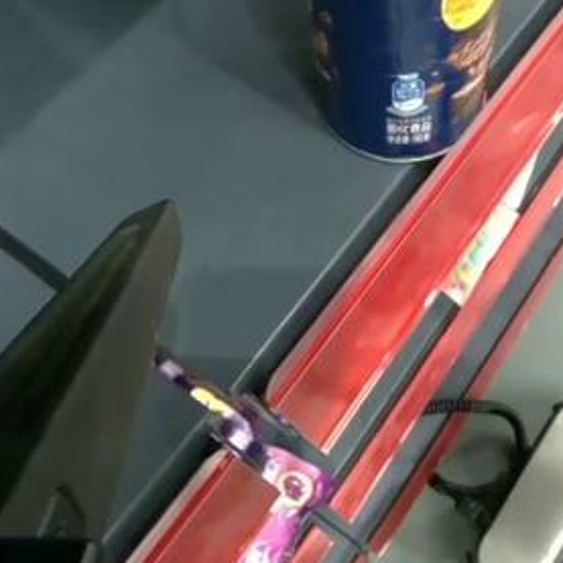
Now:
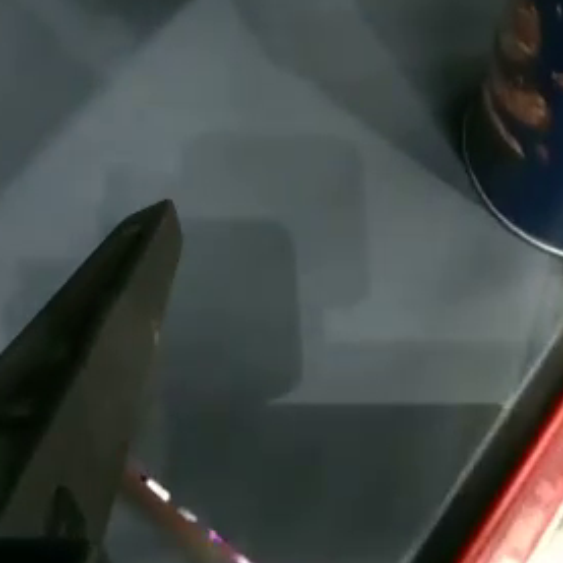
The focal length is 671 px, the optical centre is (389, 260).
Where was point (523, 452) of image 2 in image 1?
[350, 280]
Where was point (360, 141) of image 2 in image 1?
[250, 99]
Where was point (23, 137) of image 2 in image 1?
[26, 103]
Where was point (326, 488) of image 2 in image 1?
[216, 302]
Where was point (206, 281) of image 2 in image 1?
[143, 184]
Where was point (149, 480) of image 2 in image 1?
hidden
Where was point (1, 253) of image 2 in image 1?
[9, 172]
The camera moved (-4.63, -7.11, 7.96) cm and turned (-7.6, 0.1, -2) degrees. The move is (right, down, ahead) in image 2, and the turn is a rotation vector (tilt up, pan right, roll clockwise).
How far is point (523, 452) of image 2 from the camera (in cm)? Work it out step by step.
Same point in image 1: (350, 280)
Lens distortion: small
With the camera's turn undone = (350, 280) rotated by (7.6, -0.1, 2) degrees = (350, 189)
Disparity in y = 189 - 452 = -263 px
Pixels from centre = 189 - 260 = -71 px
Depth = (focal length * move down - pixels from centre * move ahead) / disparity = (671 * (-7.11) - (-71) * 7.96) / (-263) = (-4770.81 - (-565.16)) / (-263) = -4205.65 / (-263) = 16.0 cm
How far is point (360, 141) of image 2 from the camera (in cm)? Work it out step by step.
Same point in image 1: (250, 99)
Lens distortion: small
With the camera's turn undone = (250, 99) rotated by (7.6, -0.1, 2) degrees = (250, -4)
Disparity in y = -4 - 141 = -145 px
Pixels from centre = -4 - 260 = -264 px
Depth = (focal length * move down - pixels from centre * move ahead) / disparity = (671 * (-7.11) - (-264) * 7.96) / (-145) = (-4770.81 - (-2101.44)) / (-145) = -2669.37 / (-145) = 18.4 cm
